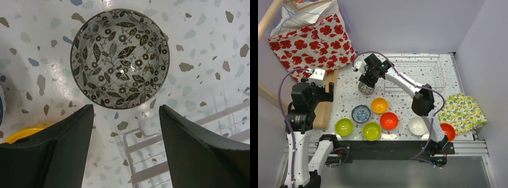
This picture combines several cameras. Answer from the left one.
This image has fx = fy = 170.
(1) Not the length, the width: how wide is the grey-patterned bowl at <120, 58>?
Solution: about 11.7 cm
